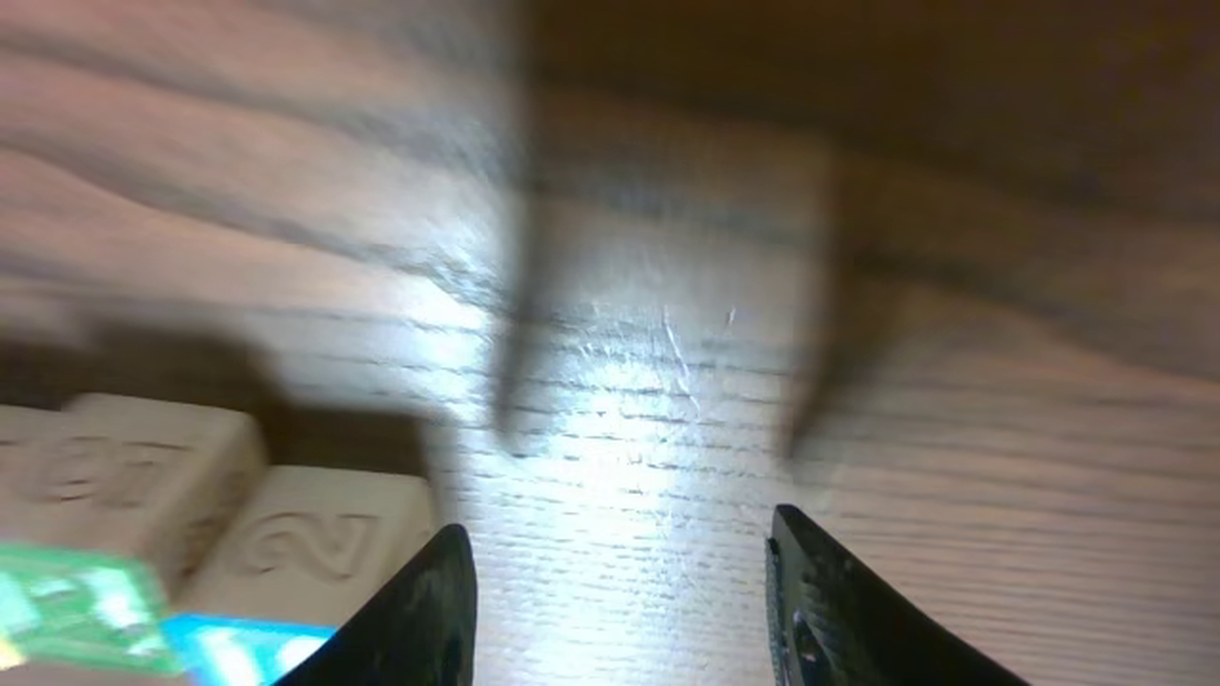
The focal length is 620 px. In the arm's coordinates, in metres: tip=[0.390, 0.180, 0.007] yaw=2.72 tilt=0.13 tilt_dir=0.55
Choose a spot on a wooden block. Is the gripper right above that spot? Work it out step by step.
Wooden block: at (319, 540)
Spot straight below the gripper: (610, 488)
Error right in the picture ≈ -0.045 m
Error up in the picture ≈ 0.001 m
Picture right, in the arm's axes = (cos(yaw), sin(yaw)) = (cos(2.72), sin(2.72)) = (-0.912, 0.409)
Picture up, in the arm's axes = (-sin(yaw), cos(yaw)) = (-0.409, -0.912)
Move = error right × picture right + error up × picture up = -0.045 × (-0.912, 0.409) + 0.001 × (-0.409, -0.912) = (0.041, -0.019) m
Goal = tip + move = (0.390, 0.180) + (0.041, -0.019) = (0.431, 0.161) m
Distance to move = √(0.041² + (-0.019)²) = 0.045 m
Lined up (within 0.02 m)? 0.045 ≥ 0.02, so no
